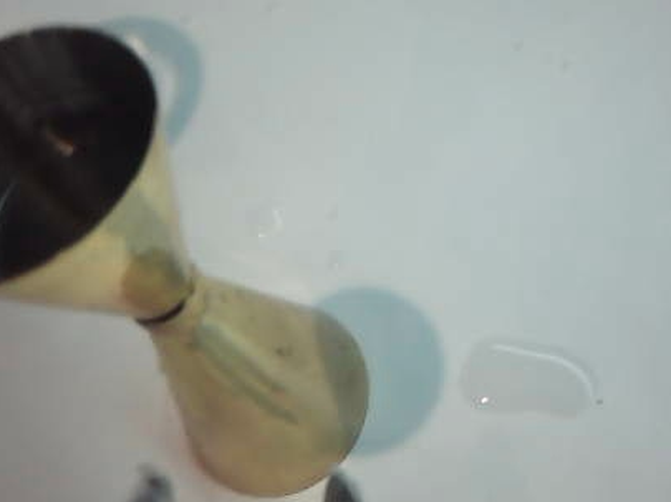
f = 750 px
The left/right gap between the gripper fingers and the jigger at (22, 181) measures 3.9 cm to the left.
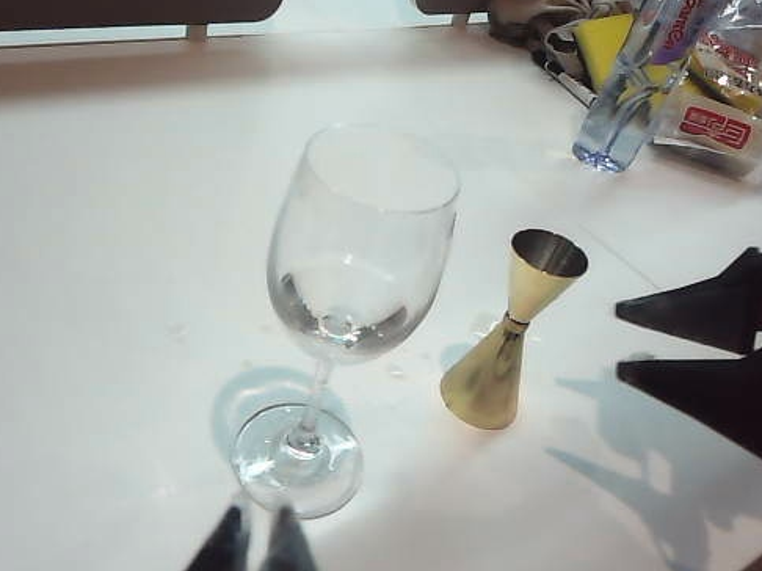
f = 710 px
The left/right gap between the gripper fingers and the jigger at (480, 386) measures 10.2 cm to the right.
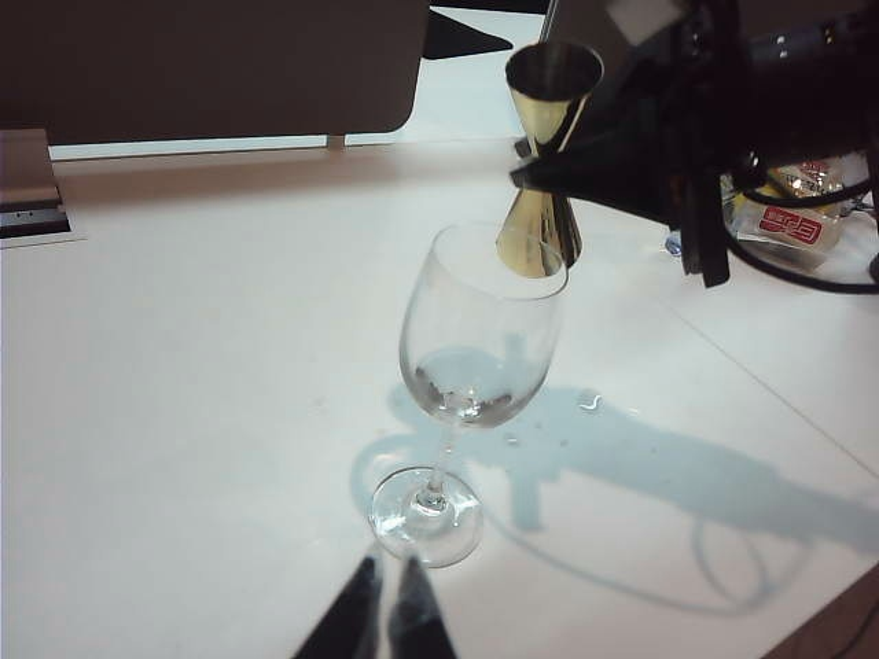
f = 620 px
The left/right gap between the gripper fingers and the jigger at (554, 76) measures 5.3 cm to the right.
